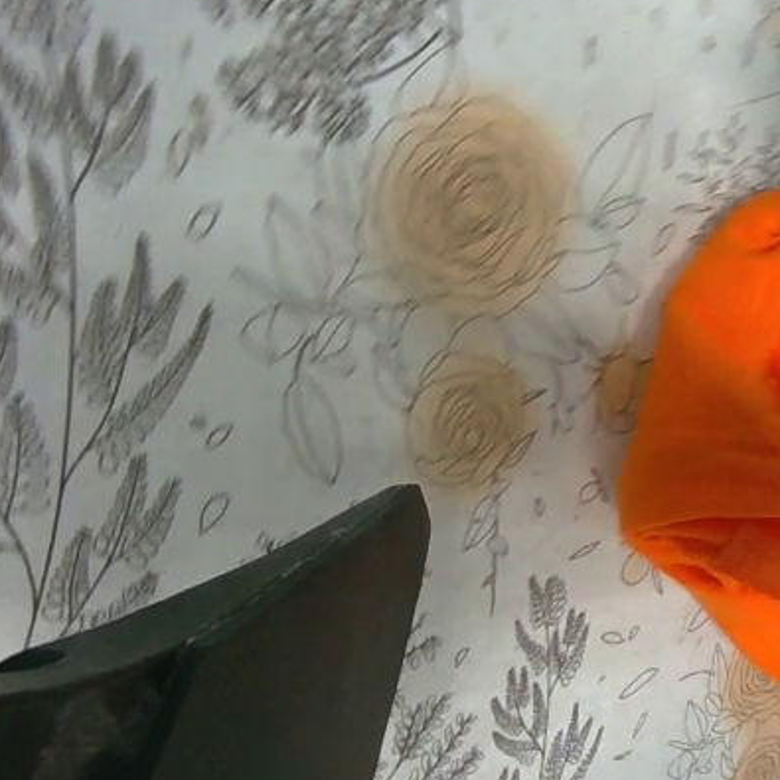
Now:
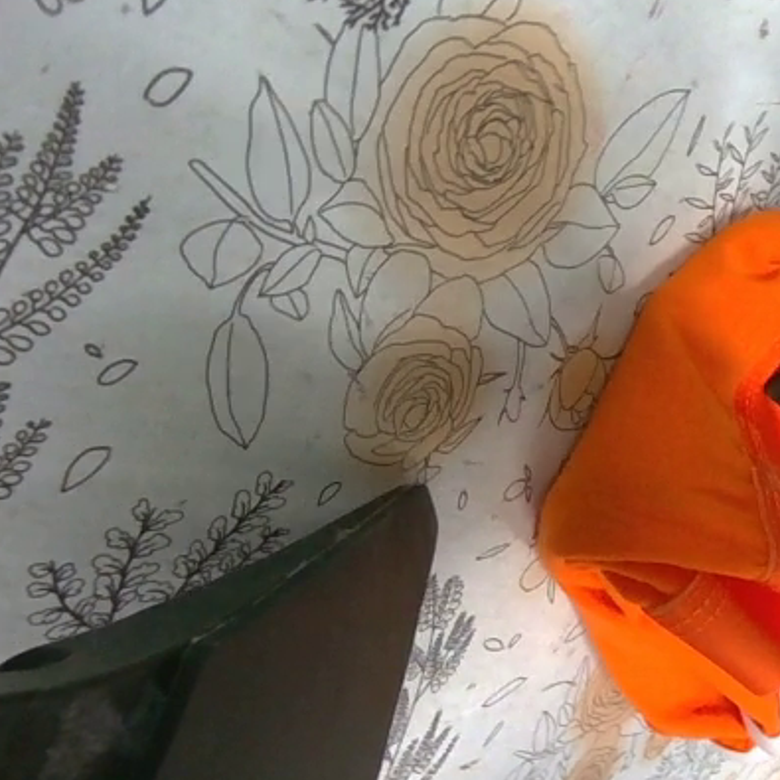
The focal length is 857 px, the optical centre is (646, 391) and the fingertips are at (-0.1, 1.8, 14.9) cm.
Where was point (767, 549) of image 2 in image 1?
out of view
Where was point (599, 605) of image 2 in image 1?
[699, 582]
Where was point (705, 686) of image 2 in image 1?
out of view
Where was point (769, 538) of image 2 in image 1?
out of view
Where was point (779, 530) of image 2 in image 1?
out of view
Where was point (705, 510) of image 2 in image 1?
[736, 470]
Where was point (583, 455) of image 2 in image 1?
[636, 447]
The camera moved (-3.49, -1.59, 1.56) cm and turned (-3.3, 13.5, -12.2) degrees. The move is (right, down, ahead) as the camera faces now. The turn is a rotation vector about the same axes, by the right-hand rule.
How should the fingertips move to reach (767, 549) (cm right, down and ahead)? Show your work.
Same point in image 1: out of view, so can't triangulate
Depth ≈ 15.1 cm
Right of the camera = (x − centre x) × depth / focal length = (767 − 646) × 15.1 / 857 = 2.1 cm
Down from the camera = (y − centre y) × depth / focal length = (549 − 391) × 15.1 / 857 = 2.8 cm
Offset = (right, down, depth) − fingertips = (2.1, 2.8, 15.1) − (-0.1, 1.8, 14.9) = (2.2, 1.0, 0.2) cm
If I closed now, would that point be between the fingertips? maybe
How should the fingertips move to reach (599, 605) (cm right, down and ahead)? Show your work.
Same point in image 1: (699, 582)
Lens distortion: small
Without the rotation = (699, 582) rotated by (3.3, -13.5, 12.2) degrees = (460, 519)
Parallax in x = 460 − 599 = -139 px
Pixels from centre = 460 − 646 = -186 px
Depth = (focal length × move right − pixels from centre × move ahead) / parallax = (857 × (-3.49) − (-186) × 1.56) / (-139) = (-2990.93 − (-290.16)) / (-139) = -2700.77 / (-139) = 19.4 cm
Right of the camera = (x − centre x) × depth / focal length = (599 − 646) × 19.4 / 857 = -1.1 cm
Down from the camera = (y − centre y) × depth / focal length = (605 − 391) × 19.4 / 857 = 4.8 cm
Offset = (right, down, depth) − fingertips = (-1.1, 4.8, 19.4) − (-0.1, 1.8, 14.9) = (-1.0, 3.0, 4.5) cm
If I closed now, would that point be between the fingertips? no
